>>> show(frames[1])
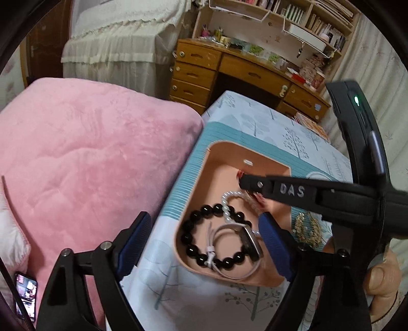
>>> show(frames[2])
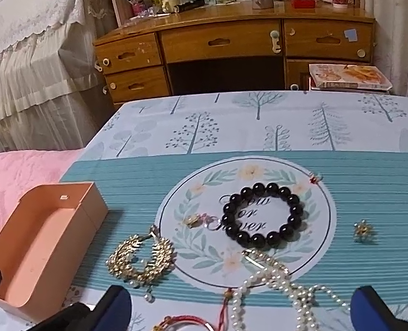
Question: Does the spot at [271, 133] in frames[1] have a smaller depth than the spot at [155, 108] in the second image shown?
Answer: yes

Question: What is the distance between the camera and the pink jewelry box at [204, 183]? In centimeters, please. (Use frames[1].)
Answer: 22.5

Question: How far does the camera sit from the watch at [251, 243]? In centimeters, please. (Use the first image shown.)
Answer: 16.4

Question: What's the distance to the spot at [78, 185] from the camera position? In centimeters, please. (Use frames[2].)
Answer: 36.2

